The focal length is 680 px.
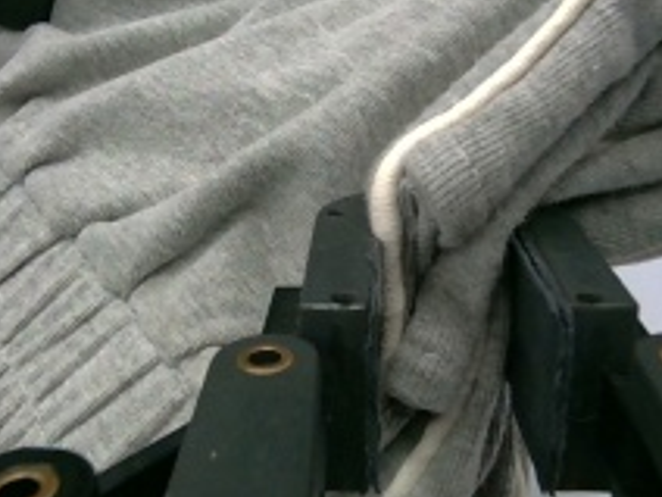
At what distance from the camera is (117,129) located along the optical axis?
142 millimetres

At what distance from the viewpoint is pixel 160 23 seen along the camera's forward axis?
0.16 meters

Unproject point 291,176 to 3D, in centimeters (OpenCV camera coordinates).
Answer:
(-0.6, -1.2, 11.0)

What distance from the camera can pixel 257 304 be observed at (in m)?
0.11

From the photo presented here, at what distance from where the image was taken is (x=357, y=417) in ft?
0.25

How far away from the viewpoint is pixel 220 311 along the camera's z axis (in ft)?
0.37

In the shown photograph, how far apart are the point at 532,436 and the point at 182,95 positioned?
0.09 m

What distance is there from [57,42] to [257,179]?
82 mm

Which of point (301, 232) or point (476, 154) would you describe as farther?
point (301, 232)

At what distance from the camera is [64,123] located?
0.486ft

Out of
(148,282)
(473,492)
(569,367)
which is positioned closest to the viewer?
(569,367)

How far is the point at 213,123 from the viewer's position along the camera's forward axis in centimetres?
12.6

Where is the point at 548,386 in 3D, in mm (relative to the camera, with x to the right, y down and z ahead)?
(26, 16, 79)

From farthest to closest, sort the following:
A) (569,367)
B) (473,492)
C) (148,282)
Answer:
(148,282), (473,492), (569,367)

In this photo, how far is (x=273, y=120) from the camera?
117mm

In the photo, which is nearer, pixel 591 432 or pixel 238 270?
pixel 591 432

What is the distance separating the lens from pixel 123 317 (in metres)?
0.12

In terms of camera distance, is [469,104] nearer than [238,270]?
Yes

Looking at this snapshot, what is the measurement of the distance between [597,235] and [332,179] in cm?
4.1

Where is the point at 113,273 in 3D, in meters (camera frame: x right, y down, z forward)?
(-0.039, 0.004, 0.127)

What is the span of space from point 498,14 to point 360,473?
63 mm

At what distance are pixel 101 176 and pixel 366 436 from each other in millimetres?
87

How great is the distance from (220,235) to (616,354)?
7.1cm
